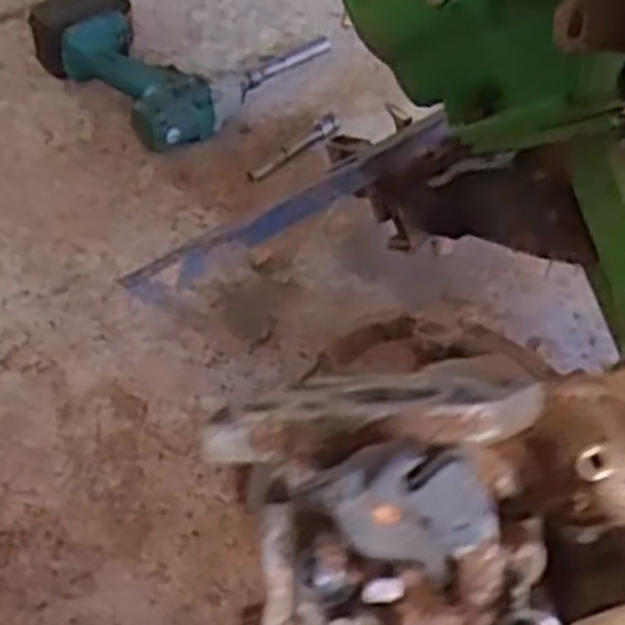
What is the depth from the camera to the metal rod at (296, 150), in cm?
102.1
